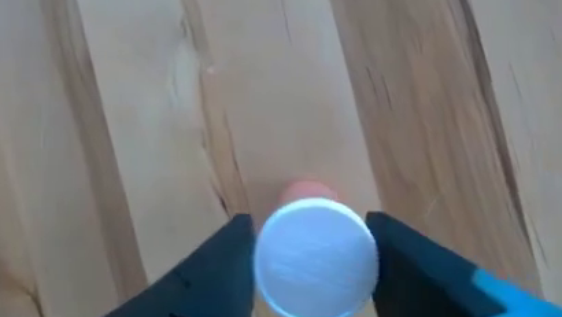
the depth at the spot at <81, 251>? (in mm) 170 mm
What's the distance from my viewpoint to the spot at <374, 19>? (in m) 0.151 m
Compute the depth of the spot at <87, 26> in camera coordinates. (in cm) 16.4 cm
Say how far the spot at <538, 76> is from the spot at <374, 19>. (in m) 0.056 m
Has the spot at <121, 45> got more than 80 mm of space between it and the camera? yep
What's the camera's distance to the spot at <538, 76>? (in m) 0.146 m
